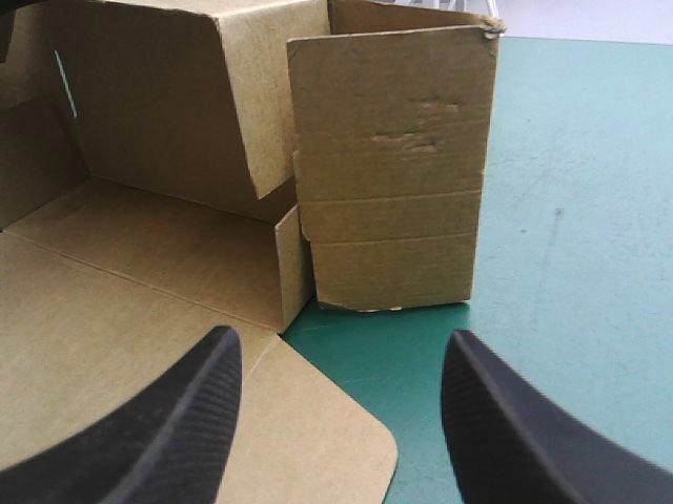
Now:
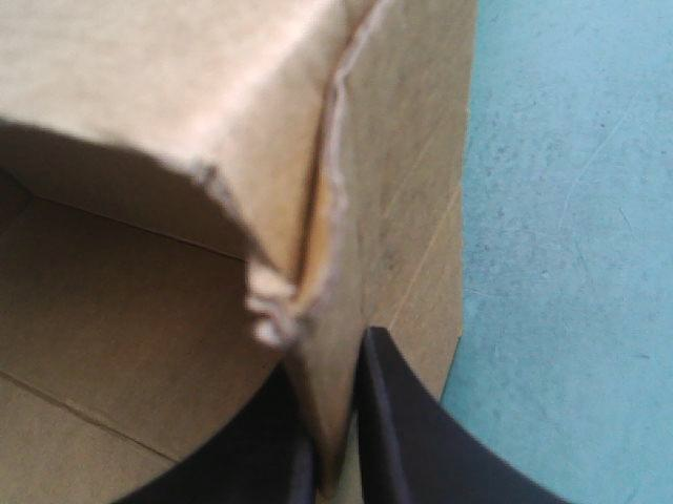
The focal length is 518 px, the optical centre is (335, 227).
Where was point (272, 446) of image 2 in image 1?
on the gripper
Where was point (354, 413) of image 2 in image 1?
on the gripper
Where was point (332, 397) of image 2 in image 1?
moved
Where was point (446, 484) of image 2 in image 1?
on the gripper
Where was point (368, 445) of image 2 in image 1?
on the gripper
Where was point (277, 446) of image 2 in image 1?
on the gripper
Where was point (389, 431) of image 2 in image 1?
on the gripper
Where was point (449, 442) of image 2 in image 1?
on the gripper
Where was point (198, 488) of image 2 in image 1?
on the gripper
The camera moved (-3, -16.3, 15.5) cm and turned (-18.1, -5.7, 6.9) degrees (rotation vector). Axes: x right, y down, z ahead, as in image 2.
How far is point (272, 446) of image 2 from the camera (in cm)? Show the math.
In image 1: it moves with the camera, so can't triangulate
Estimated depth ≈ 7.2 cm
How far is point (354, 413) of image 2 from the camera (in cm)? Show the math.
In image 1: it moves with the camera, so can't triangulate
Estimated depth ≈ 10.4 cm
